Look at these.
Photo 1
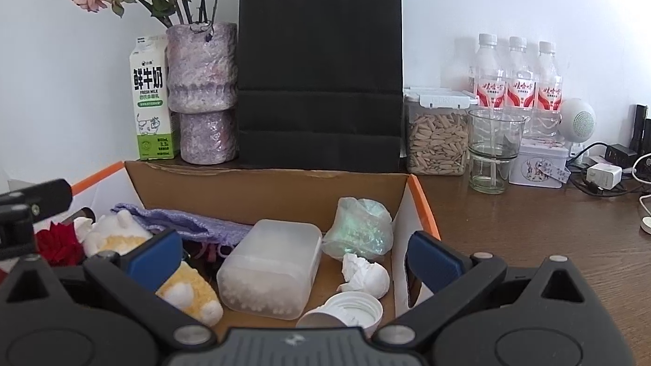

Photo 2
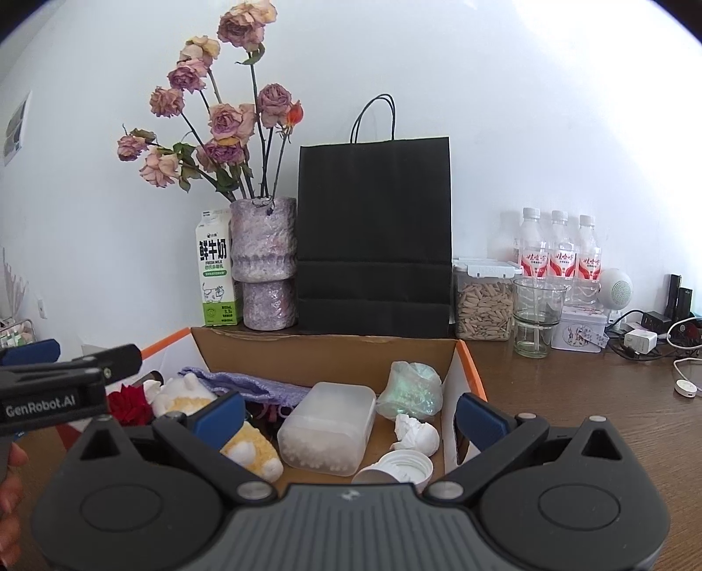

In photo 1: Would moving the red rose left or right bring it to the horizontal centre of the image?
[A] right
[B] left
A
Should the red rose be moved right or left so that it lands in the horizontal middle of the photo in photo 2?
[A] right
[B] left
A
